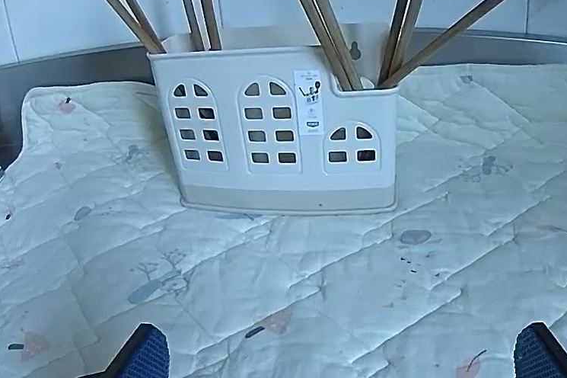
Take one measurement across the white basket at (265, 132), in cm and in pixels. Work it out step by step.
Physical span ~ 15.7 cm
Edge pixels: (272, 26), (275, 212)
Span in pixels = sqrt((275 - 272)**2 + (212 - 26)**2) = 186 px
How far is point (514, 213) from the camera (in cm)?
37.3
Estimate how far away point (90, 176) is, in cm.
46.0
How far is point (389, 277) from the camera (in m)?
0.32
